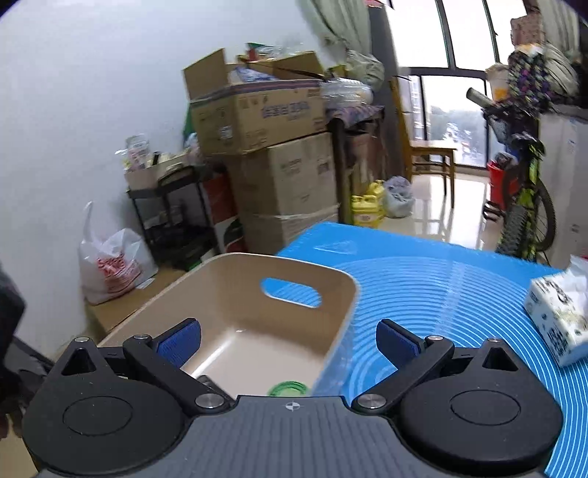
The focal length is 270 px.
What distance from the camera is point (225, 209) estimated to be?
1135 millimetres

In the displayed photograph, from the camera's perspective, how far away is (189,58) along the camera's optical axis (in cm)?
113.9

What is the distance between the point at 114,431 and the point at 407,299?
16.37 inches

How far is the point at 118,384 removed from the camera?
0.055 m

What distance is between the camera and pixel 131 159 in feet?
2.933

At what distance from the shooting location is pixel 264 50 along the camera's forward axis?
4.354 feet

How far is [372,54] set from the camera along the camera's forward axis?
1584 millimetres

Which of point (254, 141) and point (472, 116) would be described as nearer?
point (254, 141)

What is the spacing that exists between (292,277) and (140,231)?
111.9 centimetres

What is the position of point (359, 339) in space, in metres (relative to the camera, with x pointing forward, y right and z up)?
(0.348, 0.087, -0.108)

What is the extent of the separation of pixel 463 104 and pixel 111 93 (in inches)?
118.53

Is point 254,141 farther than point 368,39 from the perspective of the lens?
No

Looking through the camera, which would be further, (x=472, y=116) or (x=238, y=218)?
(x=472, y=116)

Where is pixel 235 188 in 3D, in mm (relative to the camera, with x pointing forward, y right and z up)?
(1077, -238, 286)

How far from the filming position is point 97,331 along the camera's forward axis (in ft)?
3.346

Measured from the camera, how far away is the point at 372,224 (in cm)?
149.6

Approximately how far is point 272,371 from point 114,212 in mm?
1123

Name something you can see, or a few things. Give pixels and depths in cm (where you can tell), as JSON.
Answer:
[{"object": "tissue pack", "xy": [559, 313]}, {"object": "mat", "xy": [441, 287], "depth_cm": 40.2}]
